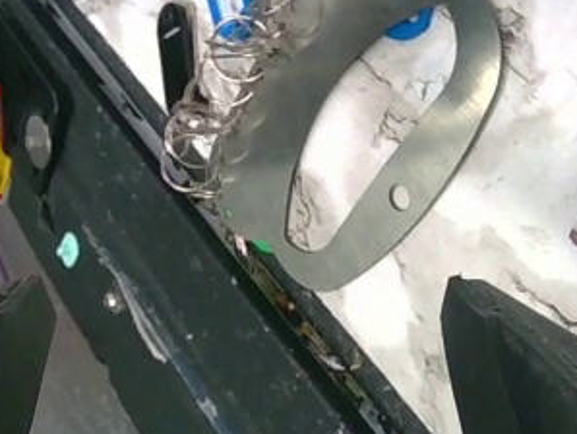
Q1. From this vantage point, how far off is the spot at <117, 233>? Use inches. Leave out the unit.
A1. 14.7

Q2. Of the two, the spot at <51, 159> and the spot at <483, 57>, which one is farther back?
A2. spot at <51, 159>

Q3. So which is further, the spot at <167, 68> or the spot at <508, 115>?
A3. spot at <167, 68>

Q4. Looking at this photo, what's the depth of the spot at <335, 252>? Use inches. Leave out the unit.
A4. 10.0

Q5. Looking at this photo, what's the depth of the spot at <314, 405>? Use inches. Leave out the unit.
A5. 11.0

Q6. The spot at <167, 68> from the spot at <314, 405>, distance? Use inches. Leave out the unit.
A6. 5.7

